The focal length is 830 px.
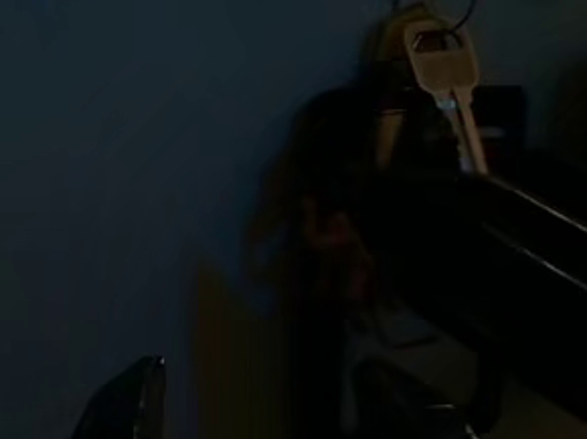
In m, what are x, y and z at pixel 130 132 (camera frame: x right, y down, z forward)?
(-0.036, -0.019, 0.180)

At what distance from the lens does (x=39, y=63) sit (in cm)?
16.6

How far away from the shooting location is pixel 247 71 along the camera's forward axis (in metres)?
0.191

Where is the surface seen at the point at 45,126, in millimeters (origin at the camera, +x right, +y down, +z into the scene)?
(-52, -19, 170)

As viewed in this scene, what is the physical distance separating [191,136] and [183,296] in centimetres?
3.8

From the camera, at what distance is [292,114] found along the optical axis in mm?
200

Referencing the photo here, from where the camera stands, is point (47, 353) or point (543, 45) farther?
point (543, 45)

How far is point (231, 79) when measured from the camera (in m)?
0.190

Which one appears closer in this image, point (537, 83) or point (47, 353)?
point (47, 353)

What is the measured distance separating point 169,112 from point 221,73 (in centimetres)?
1.5

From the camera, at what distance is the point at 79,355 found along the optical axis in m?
0.185

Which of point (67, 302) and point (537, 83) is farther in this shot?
point (537, 83)

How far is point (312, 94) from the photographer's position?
201mm

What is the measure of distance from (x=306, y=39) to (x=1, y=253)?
0.279 feet

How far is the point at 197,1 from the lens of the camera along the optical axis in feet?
0.594

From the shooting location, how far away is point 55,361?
0.182 meters

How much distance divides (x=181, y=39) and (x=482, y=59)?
8.3 centimetres
